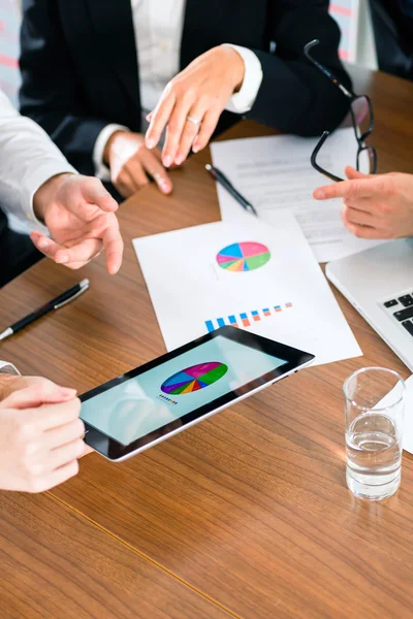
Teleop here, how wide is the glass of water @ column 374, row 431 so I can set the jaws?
Approx. 5.0 cm.
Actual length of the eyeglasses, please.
Approx. 16.7 cm.
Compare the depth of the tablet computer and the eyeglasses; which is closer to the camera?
The tablet computer.
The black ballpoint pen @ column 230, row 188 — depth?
Approx. 129.6 cm.
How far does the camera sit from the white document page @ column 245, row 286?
Approx. 117.3 cm.
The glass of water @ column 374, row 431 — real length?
Approx. 11.7 cm.
